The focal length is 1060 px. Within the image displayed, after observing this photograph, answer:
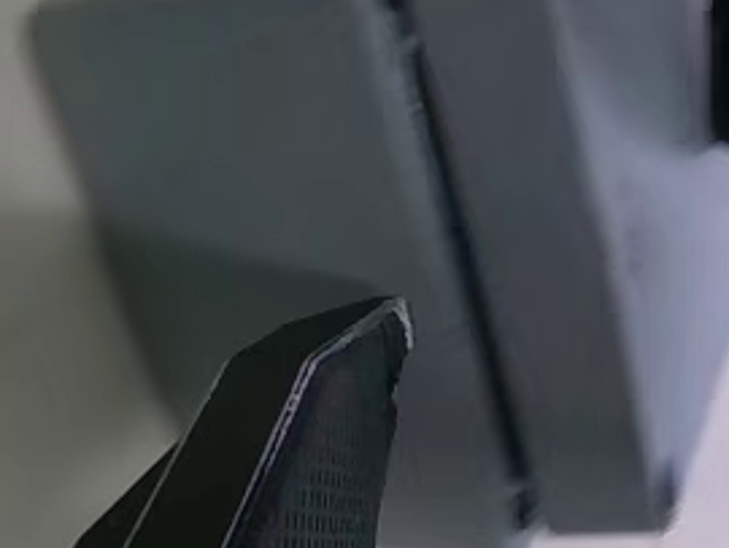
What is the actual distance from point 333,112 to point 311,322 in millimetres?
23

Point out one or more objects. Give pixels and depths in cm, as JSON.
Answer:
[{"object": "box", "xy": [274, 201], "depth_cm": 11.1}]

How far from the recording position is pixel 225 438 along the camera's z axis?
0.074m

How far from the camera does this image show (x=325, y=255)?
111mm

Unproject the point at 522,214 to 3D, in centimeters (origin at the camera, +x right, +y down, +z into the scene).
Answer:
(1.6, -0.6, 10.4)

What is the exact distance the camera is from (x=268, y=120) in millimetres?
107

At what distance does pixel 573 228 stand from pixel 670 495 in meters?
0.035

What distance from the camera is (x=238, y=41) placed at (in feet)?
0.345

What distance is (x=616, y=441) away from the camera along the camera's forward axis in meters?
0.110

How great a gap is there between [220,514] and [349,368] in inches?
0.82

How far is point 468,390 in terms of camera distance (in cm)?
11.1

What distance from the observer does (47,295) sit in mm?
112

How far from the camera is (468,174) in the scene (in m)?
0.104

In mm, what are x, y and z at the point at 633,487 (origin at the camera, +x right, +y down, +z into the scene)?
(29, 23, 112)

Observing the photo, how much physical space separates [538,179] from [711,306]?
0.178 ft
